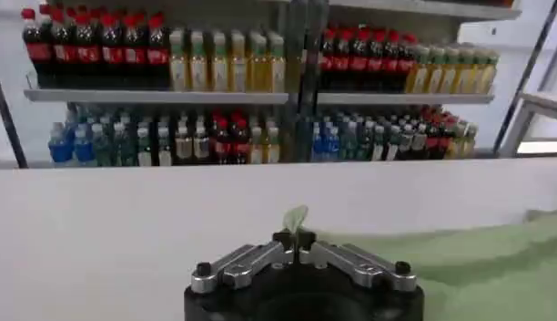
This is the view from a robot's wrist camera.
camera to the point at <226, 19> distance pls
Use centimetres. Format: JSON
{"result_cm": 128}

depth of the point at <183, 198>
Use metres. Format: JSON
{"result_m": 0.39}

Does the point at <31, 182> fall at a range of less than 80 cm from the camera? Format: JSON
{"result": true}

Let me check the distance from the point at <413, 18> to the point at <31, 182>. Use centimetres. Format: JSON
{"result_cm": 166}

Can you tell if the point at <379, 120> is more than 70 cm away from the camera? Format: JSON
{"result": true}

